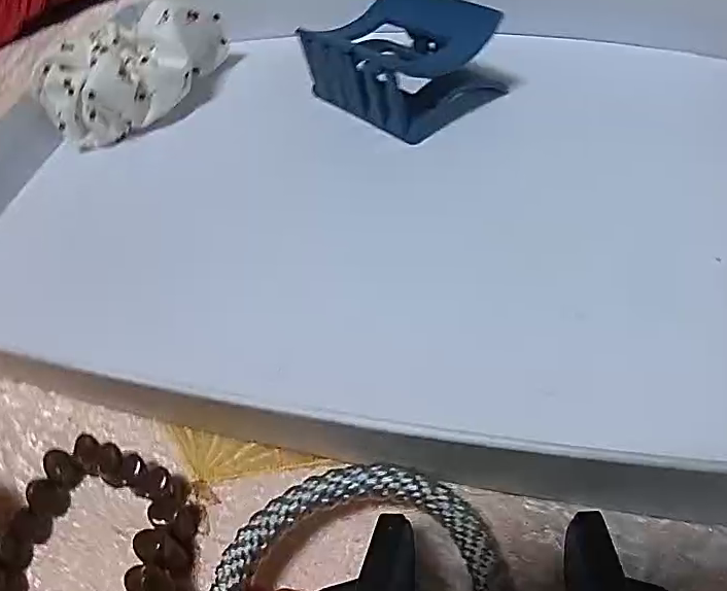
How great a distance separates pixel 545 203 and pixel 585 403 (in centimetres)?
6.7

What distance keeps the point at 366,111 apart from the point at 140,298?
0.099 metres

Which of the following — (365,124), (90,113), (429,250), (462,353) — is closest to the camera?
(462,353)

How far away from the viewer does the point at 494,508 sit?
0.404 ft

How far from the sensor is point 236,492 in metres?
0.140

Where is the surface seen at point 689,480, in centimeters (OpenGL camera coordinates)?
(5.6, -3.1, -9.5)

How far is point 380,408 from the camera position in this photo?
0.475ft

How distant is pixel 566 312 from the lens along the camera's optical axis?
151 millimetres

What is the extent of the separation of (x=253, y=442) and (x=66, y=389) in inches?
2.31

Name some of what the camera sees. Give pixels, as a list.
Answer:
- silver rope bangle (356, 558)
- brown bead bracelet (99, 507)

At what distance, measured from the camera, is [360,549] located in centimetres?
12.5

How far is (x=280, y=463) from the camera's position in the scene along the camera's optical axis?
142 millimetres

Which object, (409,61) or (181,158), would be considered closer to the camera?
(409,61)

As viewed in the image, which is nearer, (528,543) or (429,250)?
(528,543)

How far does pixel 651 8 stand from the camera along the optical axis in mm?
222

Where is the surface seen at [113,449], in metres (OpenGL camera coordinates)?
(-0.065, -0.037, -0.151)

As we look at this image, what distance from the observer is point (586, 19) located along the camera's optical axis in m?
0.236

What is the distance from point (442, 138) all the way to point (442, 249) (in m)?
0.053
